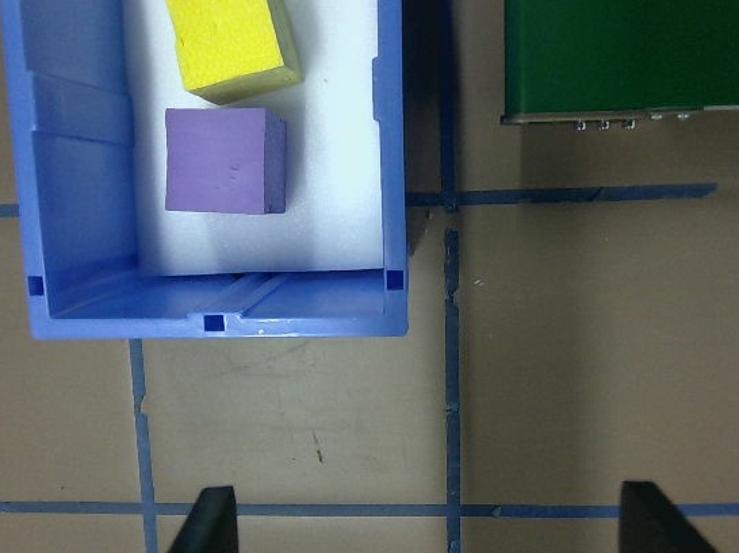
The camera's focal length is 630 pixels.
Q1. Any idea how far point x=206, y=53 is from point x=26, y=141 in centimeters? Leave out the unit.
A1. 10.5

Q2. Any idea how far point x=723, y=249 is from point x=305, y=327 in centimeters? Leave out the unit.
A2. 30.1

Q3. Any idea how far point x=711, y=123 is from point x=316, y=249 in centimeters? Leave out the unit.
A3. 28.0

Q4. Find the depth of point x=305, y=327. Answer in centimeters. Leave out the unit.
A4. 32.8

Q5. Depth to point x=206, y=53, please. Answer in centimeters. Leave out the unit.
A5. 34.8

